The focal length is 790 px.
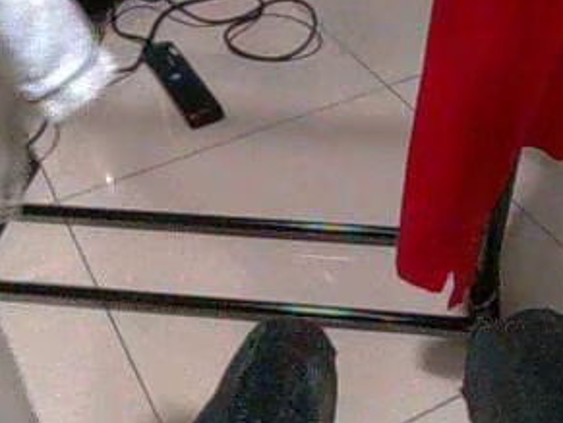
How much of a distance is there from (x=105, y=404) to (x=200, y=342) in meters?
0.128

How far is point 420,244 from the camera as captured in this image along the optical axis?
2.321 feet

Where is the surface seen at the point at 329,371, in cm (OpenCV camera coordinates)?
(0.5, 1.7, 8.4)

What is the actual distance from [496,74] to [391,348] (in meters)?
0.417

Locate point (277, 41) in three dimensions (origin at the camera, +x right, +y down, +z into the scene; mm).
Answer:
(-5, -300, 1406)

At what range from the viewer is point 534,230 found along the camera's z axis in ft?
3.388

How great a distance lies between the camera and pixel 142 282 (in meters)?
1.012

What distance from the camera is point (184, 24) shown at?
1474 millimetres

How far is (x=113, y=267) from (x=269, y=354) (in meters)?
0.983

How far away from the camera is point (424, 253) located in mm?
711

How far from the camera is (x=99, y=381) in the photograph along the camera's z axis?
35.64 inches

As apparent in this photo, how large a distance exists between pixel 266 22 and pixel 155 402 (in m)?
0.815

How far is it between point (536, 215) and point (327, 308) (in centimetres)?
33.7

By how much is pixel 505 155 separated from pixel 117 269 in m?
0.570

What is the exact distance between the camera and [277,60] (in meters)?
1.366

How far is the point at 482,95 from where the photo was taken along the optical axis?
0.592 metres

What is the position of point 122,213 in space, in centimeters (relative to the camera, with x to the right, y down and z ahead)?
(-21.6, 0.4, 108.7)

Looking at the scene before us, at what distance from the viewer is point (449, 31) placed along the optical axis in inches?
22.44
